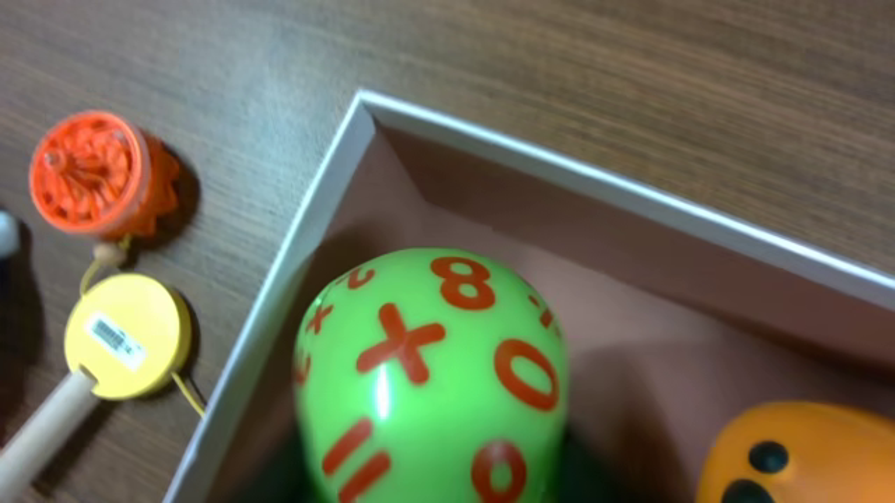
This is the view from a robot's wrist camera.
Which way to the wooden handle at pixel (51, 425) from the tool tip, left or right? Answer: Left
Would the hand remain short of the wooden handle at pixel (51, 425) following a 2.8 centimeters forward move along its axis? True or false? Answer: True
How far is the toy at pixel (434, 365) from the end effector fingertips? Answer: Approx. 0.035 meters
